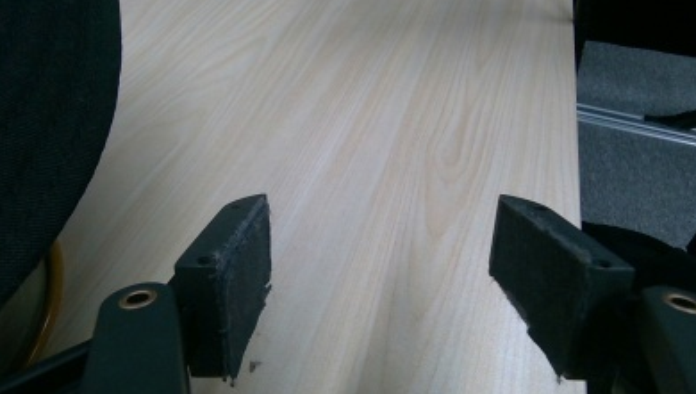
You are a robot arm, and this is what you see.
In terms of depth, which comes first from the camera: point (272, 168) or point (306, 63)?
Answer: point (272, 168)
Point (172, 49) closer than point (273, 221)? (Y/N)
Answer: N
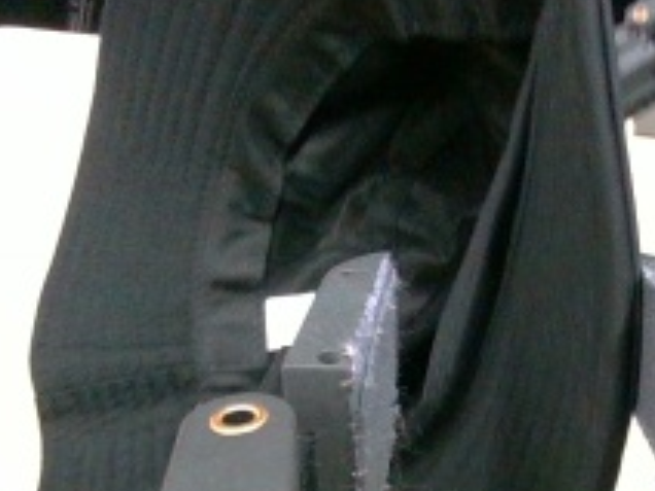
In terms of depth, which comes first from the camera: point (20, 294) or point (588, 436)?
Answer: point (588, 436)
Point (35, 88) closer than point (604, 375)? (Y/N)
Answer: N
